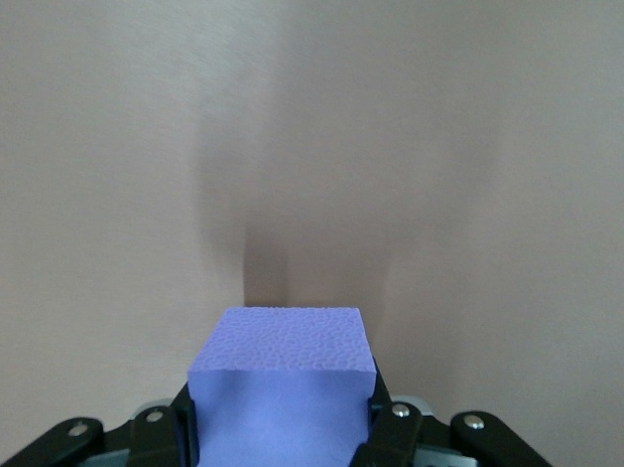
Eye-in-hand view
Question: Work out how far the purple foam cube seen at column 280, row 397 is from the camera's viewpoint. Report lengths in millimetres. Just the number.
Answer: 122

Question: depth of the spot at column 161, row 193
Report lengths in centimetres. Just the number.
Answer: 18.7

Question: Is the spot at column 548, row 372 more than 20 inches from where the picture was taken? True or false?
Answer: false

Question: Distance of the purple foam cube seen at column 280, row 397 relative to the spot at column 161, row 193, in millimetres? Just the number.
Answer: 114

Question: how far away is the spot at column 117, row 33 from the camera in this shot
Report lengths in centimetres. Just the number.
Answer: 17.3

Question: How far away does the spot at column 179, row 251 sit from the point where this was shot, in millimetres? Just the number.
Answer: 192

